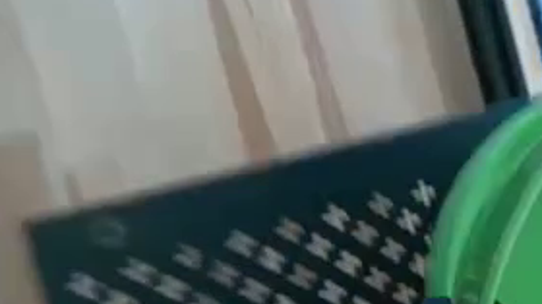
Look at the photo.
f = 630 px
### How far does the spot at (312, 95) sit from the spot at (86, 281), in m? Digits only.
0.187

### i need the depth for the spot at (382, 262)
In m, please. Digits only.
0.212

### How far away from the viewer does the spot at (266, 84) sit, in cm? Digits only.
35.8

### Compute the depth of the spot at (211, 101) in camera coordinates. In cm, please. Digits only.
35.4

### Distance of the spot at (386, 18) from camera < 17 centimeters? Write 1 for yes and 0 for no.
0

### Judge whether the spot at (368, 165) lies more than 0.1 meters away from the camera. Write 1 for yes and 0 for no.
1

